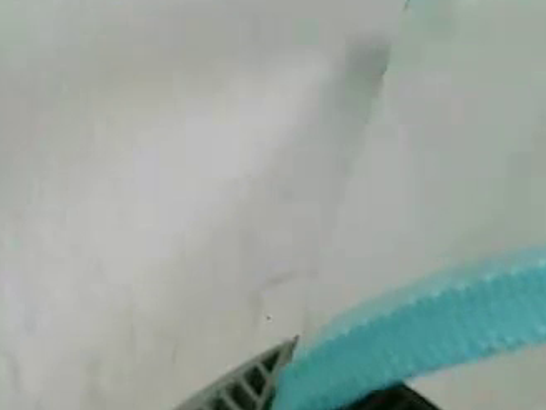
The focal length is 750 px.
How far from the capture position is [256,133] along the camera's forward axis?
0.27 meters

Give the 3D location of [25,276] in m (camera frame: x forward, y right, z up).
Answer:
(0.273, -0.086, -0.025)

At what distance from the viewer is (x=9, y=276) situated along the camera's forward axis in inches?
10.75

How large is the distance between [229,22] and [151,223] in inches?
2.98

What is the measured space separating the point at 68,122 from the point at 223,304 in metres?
0.08

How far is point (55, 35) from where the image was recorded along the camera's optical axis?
0.866 feet

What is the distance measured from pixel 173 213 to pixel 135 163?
0.02m

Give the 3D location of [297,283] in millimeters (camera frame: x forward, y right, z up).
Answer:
(274, 9, -28)

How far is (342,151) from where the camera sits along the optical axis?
0.27 meters

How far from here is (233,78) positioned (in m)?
0.27

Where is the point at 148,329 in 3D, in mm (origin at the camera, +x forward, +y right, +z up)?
(276, -44, -45)

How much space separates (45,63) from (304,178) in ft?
0.32

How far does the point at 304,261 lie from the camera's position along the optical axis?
273 mm

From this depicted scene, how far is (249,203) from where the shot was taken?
0.27 meters

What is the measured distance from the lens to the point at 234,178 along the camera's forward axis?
0.27 metres

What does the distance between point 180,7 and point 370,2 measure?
66mm

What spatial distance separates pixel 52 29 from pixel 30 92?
0.02 m

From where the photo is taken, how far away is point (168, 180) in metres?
0.27
